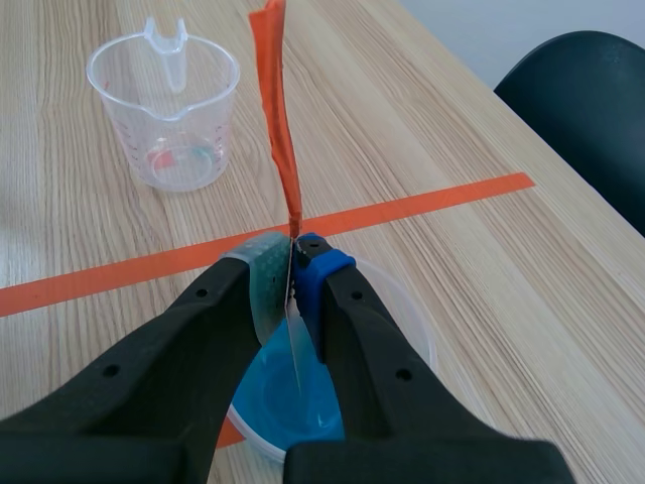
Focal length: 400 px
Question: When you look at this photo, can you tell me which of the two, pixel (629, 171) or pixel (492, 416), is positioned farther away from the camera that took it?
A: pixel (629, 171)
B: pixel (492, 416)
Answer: A

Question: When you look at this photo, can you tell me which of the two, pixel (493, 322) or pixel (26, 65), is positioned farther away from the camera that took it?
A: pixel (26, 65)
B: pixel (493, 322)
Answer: A

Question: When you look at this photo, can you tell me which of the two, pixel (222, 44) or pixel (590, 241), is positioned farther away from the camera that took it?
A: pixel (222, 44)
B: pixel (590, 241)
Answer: A

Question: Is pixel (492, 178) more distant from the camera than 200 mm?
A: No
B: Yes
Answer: B

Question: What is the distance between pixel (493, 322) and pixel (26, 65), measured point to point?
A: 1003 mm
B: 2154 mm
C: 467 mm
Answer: C

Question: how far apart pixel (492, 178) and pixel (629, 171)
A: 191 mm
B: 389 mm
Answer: A

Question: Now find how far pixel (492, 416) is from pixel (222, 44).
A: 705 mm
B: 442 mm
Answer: B

